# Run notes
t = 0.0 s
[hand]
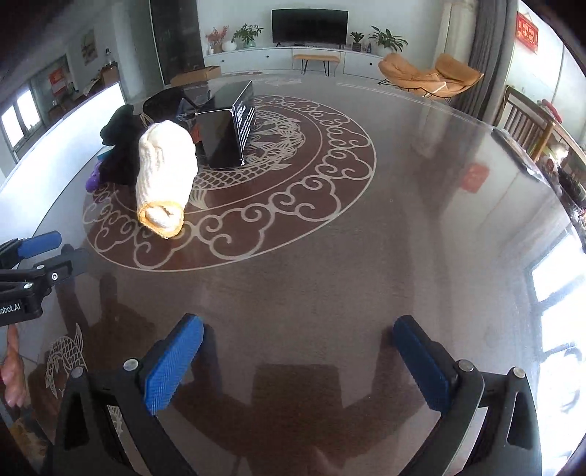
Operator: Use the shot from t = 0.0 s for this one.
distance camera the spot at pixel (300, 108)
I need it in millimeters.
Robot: Around 268 mm.
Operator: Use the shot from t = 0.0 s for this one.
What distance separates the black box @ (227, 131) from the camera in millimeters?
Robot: Close to 154 mm.
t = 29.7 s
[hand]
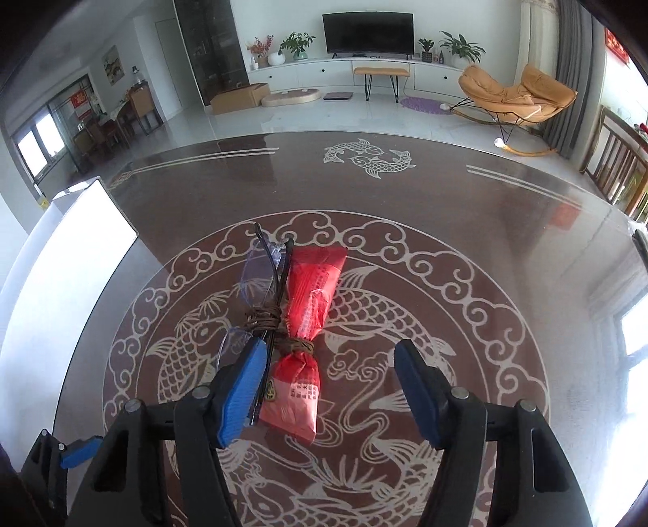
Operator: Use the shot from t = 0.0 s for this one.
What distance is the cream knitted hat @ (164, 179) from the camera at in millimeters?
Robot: 131 mm, roughly.
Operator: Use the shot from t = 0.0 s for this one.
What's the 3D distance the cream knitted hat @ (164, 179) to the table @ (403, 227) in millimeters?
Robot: About 172 mm, straight-line.
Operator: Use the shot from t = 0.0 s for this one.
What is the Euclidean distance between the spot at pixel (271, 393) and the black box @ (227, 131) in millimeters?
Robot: Best guess: 179 mm.
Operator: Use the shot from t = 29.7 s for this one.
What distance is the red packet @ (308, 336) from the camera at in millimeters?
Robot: It's 137 mm away.
